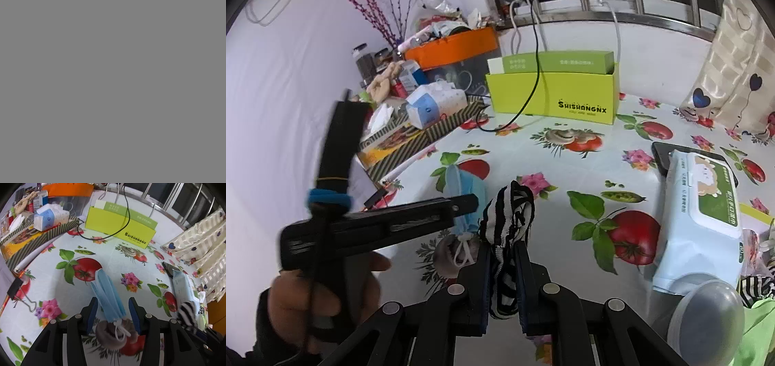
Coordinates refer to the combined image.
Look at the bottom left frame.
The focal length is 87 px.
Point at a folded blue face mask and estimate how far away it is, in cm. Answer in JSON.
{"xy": [107, 294], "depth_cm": 11.9}
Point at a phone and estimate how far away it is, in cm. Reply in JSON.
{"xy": [167, 269], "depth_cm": 28.9}
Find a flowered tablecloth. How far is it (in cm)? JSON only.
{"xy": [46, 287], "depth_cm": 12.6}
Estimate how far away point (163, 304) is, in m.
0.189
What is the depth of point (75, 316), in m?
0.074
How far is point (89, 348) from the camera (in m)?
0.094
